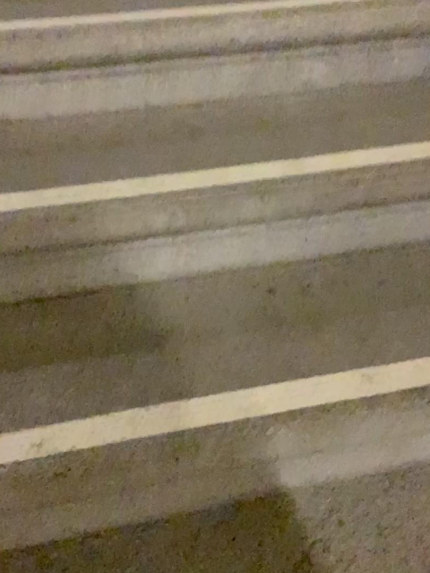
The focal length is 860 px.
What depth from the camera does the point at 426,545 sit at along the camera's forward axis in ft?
3.41

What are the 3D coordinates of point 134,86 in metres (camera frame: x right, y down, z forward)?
(-0.14, -0.34, 1.44)

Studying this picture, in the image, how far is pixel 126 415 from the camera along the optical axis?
1008mm

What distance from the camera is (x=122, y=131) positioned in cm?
134

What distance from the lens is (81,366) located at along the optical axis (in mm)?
1094

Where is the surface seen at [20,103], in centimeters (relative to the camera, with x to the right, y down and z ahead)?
(-31, -30, 138)

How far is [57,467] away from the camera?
977 mm

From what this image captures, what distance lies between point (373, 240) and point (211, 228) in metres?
0.25

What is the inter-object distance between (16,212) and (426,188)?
596mm

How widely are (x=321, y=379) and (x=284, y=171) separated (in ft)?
1.05

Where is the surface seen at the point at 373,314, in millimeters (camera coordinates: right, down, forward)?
(217, 37, 1178)

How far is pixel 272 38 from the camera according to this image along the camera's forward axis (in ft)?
4.72

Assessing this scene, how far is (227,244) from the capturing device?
4.24 feet

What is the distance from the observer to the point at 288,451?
1.04 meters

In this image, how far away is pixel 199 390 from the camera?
1.05 metres
